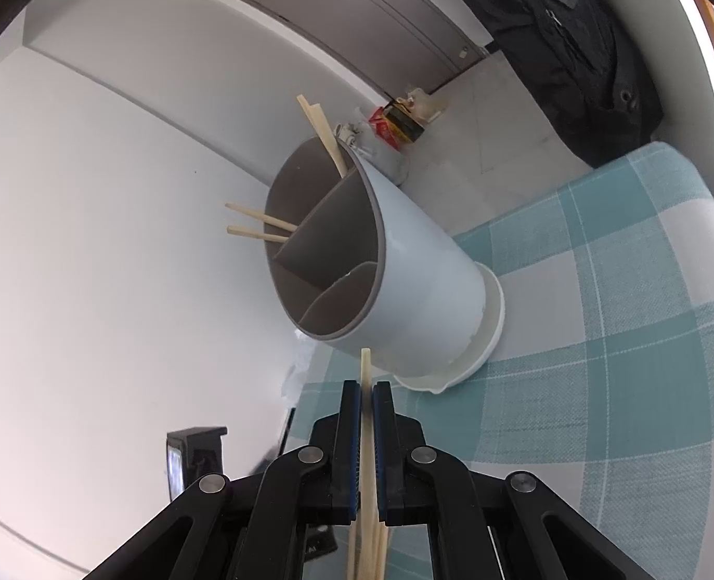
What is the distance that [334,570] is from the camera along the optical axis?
0.626 ft

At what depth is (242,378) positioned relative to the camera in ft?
3.478

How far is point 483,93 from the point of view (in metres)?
1.416

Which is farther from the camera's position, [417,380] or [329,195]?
[417,380]

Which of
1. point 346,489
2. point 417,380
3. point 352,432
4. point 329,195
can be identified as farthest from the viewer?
point 417,380

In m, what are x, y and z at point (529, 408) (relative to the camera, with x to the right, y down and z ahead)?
(0.104, 0.070, 0.163)

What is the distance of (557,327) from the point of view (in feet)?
0.577

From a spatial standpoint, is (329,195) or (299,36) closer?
(329,195)

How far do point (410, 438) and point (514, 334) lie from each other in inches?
5.93

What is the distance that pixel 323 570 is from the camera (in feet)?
0.651

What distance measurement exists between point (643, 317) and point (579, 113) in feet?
0.958

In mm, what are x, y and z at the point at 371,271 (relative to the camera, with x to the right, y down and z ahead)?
(8, -10, 171)

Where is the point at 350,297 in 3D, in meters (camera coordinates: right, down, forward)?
(-0.004, 0.005, 0.192)

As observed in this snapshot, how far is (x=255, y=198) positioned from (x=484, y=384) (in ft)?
4.293

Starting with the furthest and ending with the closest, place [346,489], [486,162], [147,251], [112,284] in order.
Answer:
[486,162] > [147,251] > [112,284] > [346,489]

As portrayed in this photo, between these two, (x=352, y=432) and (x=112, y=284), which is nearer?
(x=352, y=432)

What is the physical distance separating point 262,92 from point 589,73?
1787mm

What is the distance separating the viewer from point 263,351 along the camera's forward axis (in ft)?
3.756

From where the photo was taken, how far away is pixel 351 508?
0.062m

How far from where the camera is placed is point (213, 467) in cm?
16.5

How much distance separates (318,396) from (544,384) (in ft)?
0.846

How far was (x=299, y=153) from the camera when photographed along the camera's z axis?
0.212 m

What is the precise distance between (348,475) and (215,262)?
3.889ft
